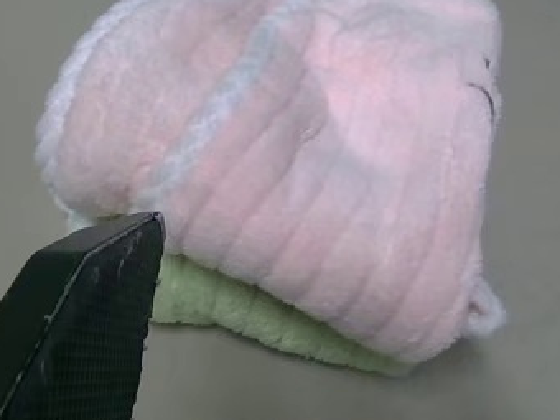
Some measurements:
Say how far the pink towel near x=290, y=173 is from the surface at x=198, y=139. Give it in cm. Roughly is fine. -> Approximately 3 cm.
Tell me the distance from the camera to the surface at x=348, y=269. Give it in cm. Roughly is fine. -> Approximately 18 cm.
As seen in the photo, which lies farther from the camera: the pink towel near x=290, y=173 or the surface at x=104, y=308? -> The pink towel near x=290, y=173.
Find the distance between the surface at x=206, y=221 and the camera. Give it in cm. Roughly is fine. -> Approximately 18 cm.
